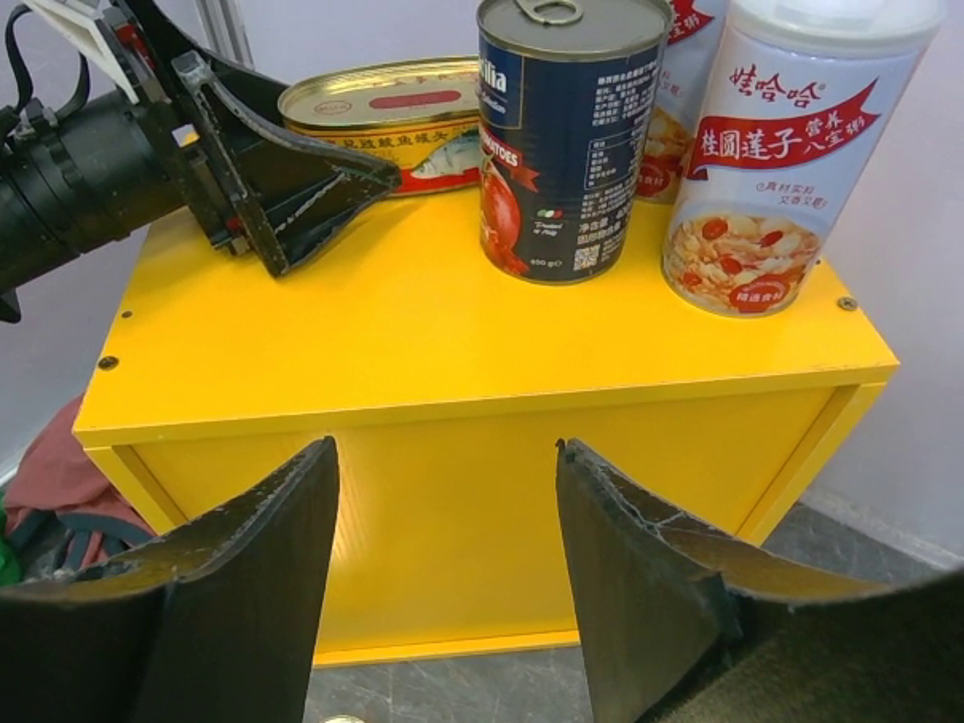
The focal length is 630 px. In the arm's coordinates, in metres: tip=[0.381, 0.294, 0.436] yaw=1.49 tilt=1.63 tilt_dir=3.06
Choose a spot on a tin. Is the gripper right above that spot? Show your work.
Tin: at (409, 112)
Spot straight below the gripper: (452, 587)
Gap right in the picture ≈ -0.022 m
Gap up in the picture ≈ 0.233 m
Picture right, in the arm's axes = (cos(yaw), sin(yaw)) = (cos(1.49), sin(1.49)) = (0.081, 0.997)
Picture up, in the arm's axes = (-sin(yaw), cos(yaw)) = (-0.997, 0.081)
Move = gap right × picture right + gap up × picture up = -0.022 × (0.081, 0.997) + 0.233 × (-0.997, 0.081) = (-0.234, -0.003) m
Target = tip + move = (0.381, 0.294) + (-0.234, -0.003) = (0.147, 0.291) m
Length of the move = √((-0.234)² + (-0.003)²) = 0.234 m
Lined up (within 0.02 m)? 0.234 ≥ 0.02, so no
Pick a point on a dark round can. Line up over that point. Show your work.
Dark round can: at (568, 80)
Spot straight below the gripper: (452, 587)
Gap right in the picture ≈ 0.044 m
Gap up in the picture ≈ 0.141 m
Picture right, in the arm's axes = (cos(yaw), sin(yaw)) = (cos(1.49), sin(1.49)) = (0.081, 0.997)
Picture up, in the arm's axes = (-sin(yaw), cos(yaw)) = (-0.997, 0.081)
Move = gap right × picture right + gap up × picture up = 0.044 × (0.081, 0.997) + 0.141 × (-0.997, 0.081) = (-0.137, 0.055) m
Target = tip + move = (0.381, 0.294) + (-0.137, 0.055) = (0.244, 0.349) m
Length of the move = √((-0.137)² + 0.055²) = 0.148 m
Already lined up (within 0.02 m)? 0.148 ≥ 0.02, so no
